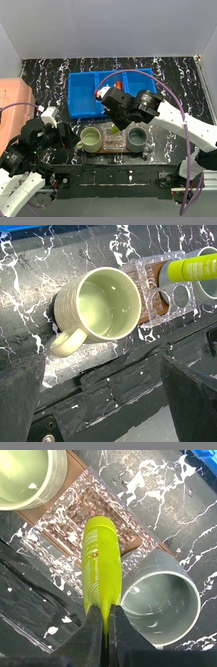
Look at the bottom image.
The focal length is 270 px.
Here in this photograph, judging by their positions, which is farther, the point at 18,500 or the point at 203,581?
the point at 203,581

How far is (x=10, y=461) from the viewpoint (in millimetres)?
303

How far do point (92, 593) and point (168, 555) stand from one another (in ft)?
0.65

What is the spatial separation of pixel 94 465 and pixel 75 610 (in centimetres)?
21.2

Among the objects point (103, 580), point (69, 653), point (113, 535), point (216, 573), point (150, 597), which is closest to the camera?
point (69, 653)

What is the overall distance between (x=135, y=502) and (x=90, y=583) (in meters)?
0.23

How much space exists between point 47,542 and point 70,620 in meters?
0.18

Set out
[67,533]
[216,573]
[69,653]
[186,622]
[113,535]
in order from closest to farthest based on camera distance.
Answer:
1. [69,653]
2. [113,535]
3. [67,533]
4. [186,622]
5. [216,573]

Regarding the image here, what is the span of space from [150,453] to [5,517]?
206 mm

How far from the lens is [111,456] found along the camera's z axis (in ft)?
1.13

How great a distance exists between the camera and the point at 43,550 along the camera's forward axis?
0.26 metres

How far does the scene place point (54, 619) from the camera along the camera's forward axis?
15.95 inches

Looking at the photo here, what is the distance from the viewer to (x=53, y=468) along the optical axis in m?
0.24

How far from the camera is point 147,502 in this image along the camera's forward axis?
362 mm

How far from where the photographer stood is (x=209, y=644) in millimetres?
435

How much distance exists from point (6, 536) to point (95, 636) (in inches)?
12.05

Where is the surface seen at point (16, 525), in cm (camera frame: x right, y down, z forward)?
(-12.3, -4.3, 35.9)

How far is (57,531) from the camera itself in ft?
0.85

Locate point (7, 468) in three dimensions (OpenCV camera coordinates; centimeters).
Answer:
(-11.4, -10.1, 30.5)

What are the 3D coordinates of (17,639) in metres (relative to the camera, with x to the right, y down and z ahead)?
(-0.143, 0.127, 0.407)

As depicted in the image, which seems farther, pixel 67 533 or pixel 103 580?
pixel 67 533

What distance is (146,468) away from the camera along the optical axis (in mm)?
350
